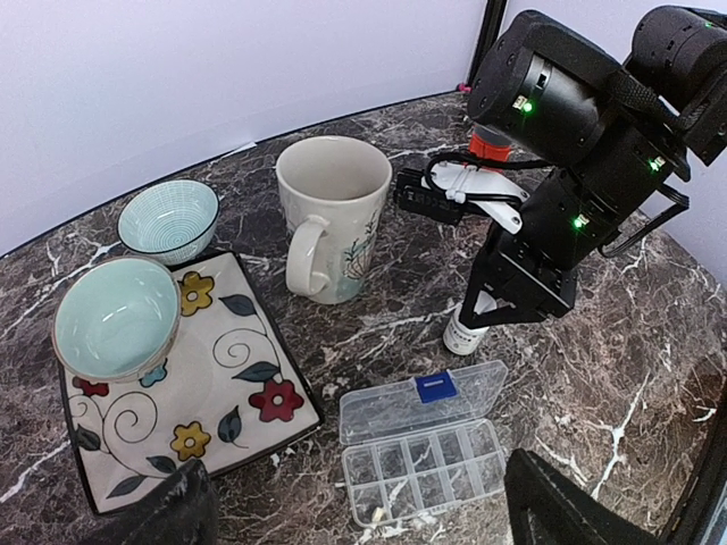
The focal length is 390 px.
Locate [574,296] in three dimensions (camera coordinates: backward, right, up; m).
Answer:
(-0.230, 0.146, -0.015)

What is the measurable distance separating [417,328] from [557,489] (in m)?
0.305

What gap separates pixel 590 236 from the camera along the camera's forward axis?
20.7 cm

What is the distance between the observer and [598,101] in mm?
153

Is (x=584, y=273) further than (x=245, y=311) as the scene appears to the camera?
Yes

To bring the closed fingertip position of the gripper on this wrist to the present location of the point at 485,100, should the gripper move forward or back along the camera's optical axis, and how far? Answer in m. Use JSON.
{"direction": "forward", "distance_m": 0.083}

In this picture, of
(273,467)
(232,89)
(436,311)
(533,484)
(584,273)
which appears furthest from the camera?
(232,89)

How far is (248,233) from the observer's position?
0.435 metres

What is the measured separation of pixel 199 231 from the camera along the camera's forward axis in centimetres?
39.8

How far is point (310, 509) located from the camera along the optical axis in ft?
0.851

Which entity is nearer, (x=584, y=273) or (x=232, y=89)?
(x=584, y=273)

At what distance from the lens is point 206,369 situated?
1.038 feet

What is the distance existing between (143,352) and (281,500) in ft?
0.536

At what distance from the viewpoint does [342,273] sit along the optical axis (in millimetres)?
342

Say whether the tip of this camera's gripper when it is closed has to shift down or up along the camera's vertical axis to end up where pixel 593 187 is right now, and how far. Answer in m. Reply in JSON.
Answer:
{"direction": "up", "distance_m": 0.103}

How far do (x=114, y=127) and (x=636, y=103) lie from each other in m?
0.543

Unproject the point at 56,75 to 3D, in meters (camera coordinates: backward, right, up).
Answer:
(-0.323, -0.351, 0.234)

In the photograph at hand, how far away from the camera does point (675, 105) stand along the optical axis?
140 millimetres

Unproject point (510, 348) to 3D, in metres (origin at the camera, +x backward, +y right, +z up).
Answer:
(-0.365, 0.157, -0.074)

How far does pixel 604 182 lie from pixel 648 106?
52 mm

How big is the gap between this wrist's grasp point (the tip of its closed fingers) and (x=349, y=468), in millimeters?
211

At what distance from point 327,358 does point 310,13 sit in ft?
1.578

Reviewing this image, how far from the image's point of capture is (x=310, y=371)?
13.20 inches

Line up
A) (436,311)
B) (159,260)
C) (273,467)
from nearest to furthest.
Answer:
1. (273,467)
2. (159,260)
3. (436,311)

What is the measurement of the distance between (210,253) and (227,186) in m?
0.133

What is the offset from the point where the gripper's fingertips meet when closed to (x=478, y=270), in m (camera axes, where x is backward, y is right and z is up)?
(-0.161, 0.081, 0.056)

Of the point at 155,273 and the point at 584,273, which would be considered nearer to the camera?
the point at 155,273
